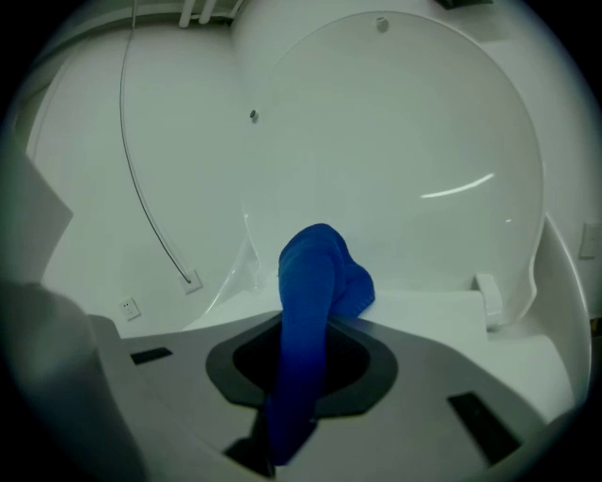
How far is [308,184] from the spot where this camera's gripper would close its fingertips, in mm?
150

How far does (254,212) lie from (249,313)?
0.16m

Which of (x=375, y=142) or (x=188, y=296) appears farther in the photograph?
(x=188, y=296)

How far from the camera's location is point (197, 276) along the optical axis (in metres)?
0.56

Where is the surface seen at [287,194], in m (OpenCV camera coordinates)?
(-0.023, -0.068, 0.200)

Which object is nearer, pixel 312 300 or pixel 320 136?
pixel 312 300

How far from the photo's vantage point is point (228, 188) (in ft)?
2.13

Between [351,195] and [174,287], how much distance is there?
2.530 ft

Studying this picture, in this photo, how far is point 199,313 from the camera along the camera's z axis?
0.56 metres

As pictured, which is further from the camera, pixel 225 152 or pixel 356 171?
pixel 225 152

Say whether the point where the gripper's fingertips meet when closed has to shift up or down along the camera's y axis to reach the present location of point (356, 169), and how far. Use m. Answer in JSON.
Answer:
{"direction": "up", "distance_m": 0.132}

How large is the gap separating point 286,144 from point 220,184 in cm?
60.3

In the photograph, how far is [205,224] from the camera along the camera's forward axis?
0.59 meters

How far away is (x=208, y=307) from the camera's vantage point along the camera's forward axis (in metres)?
0.58

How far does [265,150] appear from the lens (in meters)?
0.21

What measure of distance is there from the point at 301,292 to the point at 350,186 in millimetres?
126

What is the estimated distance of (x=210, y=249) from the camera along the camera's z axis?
0.60 meters

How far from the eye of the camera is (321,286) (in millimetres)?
91

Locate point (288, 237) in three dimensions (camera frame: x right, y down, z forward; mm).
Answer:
(-22, -5, 206)

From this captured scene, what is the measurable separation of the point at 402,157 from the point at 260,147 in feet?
0.71

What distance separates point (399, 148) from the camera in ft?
0.36

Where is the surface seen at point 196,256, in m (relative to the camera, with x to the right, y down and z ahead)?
(-0.496, 0.071, 0.564)

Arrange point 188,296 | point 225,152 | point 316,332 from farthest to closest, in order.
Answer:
1. point 225,152
2. point 188,296
3. point 316,332

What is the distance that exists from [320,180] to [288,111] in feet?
0.42

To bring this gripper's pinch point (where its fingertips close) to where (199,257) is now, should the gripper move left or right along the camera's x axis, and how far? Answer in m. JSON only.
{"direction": "left", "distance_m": 0.475}

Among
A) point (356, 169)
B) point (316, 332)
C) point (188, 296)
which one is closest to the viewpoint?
point (316, 332)

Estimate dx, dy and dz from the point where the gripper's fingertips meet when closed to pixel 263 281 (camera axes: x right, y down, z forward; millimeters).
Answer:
(-58, 13, 117)
